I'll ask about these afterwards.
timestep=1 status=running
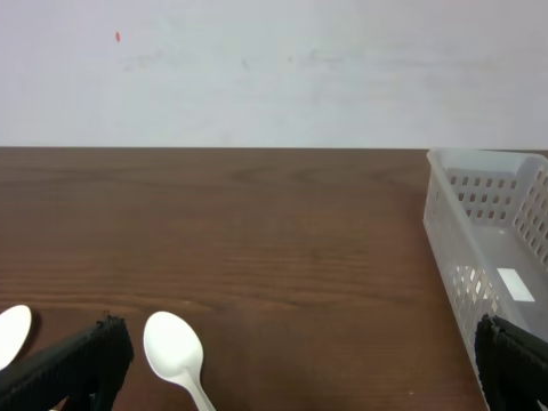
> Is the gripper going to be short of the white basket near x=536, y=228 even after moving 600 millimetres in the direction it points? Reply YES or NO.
NO
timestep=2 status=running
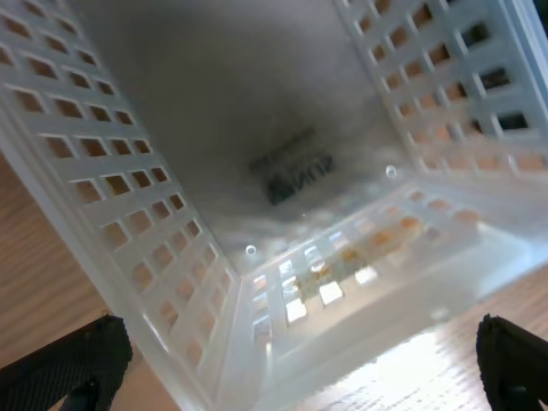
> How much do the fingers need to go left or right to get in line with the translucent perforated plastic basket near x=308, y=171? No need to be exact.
Lining my fingers up with the translucent perforated plastic basket near x=308, y=171 takes a sideways move of 5 millimetres right.
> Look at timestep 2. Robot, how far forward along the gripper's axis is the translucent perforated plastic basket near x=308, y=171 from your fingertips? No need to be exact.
Along where the gripper points, the separation between its tips and the translucent perforated plastic basket near x=308, y=171 is 97 millimetres.
